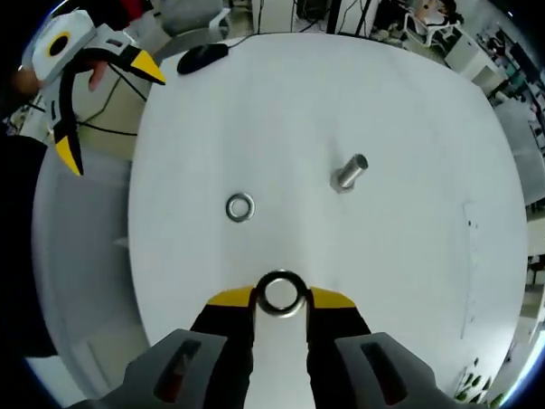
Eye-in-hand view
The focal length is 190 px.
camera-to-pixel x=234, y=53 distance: 0.290m
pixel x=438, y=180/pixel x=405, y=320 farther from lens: pixel x=438, y=180
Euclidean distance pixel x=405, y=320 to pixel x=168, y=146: 0.433m
